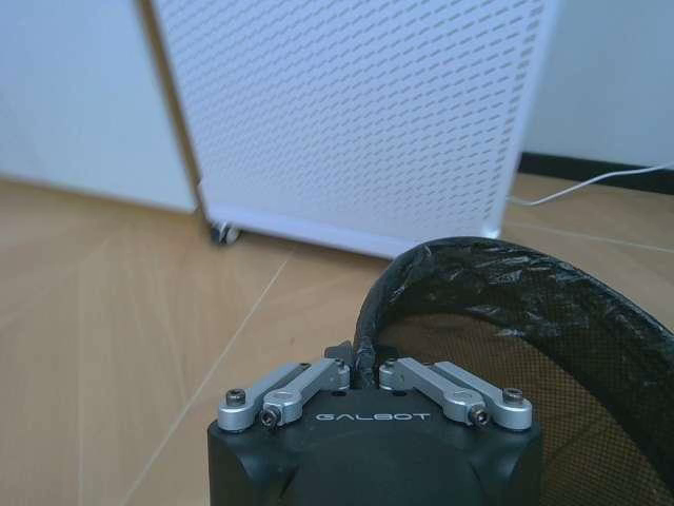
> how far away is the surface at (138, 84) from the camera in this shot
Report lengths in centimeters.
67.8 cm
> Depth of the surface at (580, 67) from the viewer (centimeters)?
87.9 cm
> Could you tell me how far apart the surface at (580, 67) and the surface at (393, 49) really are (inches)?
23.3 in
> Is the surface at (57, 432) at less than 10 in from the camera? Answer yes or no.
no
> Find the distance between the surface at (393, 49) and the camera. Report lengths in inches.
20.5 in
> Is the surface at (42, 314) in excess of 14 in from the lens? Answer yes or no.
yes
